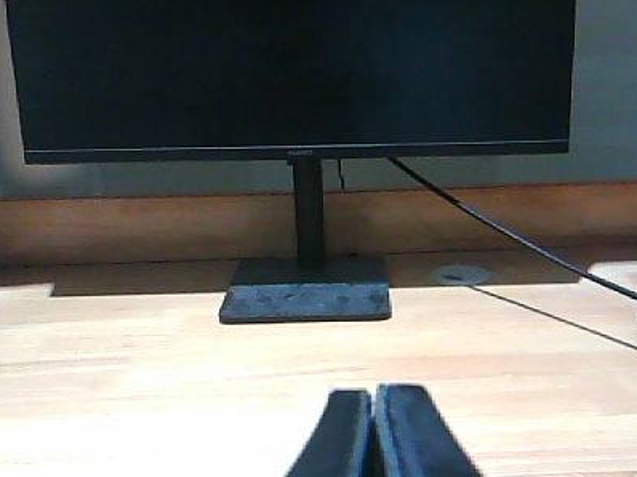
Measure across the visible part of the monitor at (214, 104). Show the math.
Actual span ≈ 55.7 cm
Endpoints: (18, 104), (570, 104)
Span in the image = 570 - 18 = 552 px
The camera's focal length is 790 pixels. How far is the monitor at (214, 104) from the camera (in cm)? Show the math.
Depth = focal length × actual span / span in the image = 790 × 55.7 / 552 = 79.7 cm
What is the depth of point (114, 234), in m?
0.955
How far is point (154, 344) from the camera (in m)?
0.742
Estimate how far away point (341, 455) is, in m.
0.092
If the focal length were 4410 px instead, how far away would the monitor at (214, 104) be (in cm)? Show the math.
Depth = focal length × actual span / span in the image = 4410 × 55.7 / 552 = 445.0 cm
